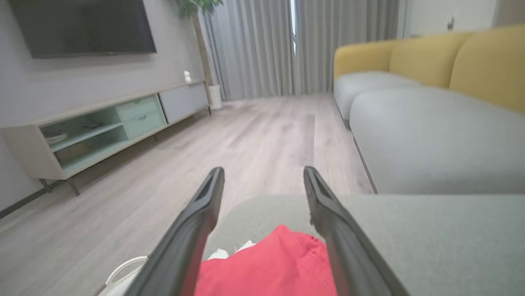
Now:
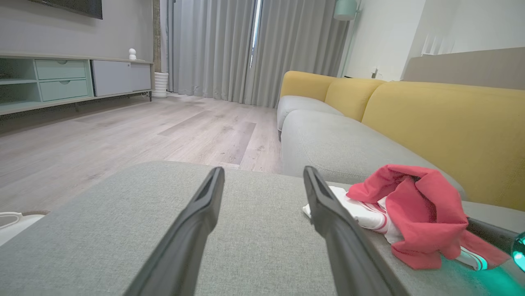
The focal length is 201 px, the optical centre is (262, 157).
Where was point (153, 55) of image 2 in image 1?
[204, 71]
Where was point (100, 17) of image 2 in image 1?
[154, 51]
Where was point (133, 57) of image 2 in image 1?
[189, 79]
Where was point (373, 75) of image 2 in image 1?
[449, 26]
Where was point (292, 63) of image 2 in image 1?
[340, 37]
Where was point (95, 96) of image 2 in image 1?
[167, 123]
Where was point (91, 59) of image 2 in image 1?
[157, 92]
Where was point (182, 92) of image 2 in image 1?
[234, 99]
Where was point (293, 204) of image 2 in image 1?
[448, 251]
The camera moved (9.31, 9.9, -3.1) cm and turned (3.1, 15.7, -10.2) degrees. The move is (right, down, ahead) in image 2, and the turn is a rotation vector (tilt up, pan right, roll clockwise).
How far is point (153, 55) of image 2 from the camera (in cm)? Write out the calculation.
In image 1: (204, 71)
Lens distortion: small
With the camera's turn undone = (204, 71) rotated by (-3.1, -15.7, 10.2) degrees = (158, 60)
Disparity in x = 158 - 153 = 5 px, too small to triangulate
Depth ~ 279.6 cm
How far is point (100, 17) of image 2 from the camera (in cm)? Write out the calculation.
In image 1: (154, 51)
Lens distortion: too large to triangulate
Depth ~ 190.0 cm
